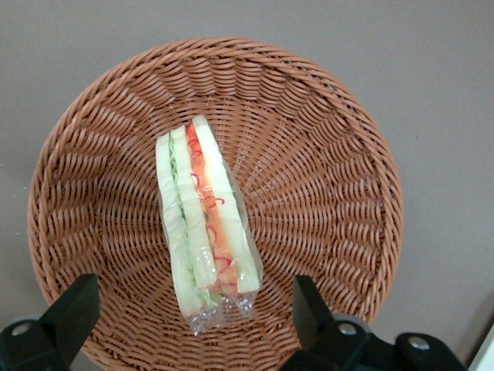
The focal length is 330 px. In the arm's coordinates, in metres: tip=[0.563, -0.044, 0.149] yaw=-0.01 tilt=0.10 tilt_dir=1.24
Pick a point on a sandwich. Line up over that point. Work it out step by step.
Sandwich: at (202, 213)
Spot straight below the gripper: (200, 260)
Offset right in the image ≈ 0.001 m
Offset up in the image ≈ 0.024 m
Image right, in the arm's axes = (cos(yaw), sin(yaw)) = (cos(-0.01), sin(-0.01)) = (1.000, -0.010)
Image up, in the arm's axes = (-sin(yaw), cos(yaw)) = (0.010, 1.000)
Move = offset right · image right + offset up · image up = 0.001 · (1.000, -0.010) + 0.024 · (0.010, 1.000) = (0.001, 0.024) m
Target = tip + move = (0.563, -0.044) + (0.001, 0.024) = (0.564, -0.020) m
Length of the move = √(0.001² + 0.024²) = 0.024 m
Lined up before moving (within 0.02 m)? 0.024 ≥ 0.02, so no
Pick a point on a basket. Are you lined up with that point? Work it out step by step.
Basket: at (323, 179)
Spot straight below the gripper: (200, 260)
Offset right in the image ≈ 0.108 m
Offset up in the image ≈ 0.037 m
Image right, in the arm's axes = (cos(yaw), sin(yaw)) = (cos(-0.01), sin(-0.01)) = (1.000, -0.010)
Image up, in the arm's axes = (-sin(yaw), cos(yaw)) = (0.010, 1.000)
Move = offset right · image right + offset up · image up = 0.108 · (1.000, -0.010) + 0.037 · (0.010, 1.000) = (0.108, 0.036) m
Target = tip + move = (0.563, -0.044) + (0.108, 0.036) = (0.671, -0.008) m
Length of the move = √(0.108² + 0.036²) = 0.114 m
Lined up (within 0.02 m)? 0.114 ≥ 0.02, so no
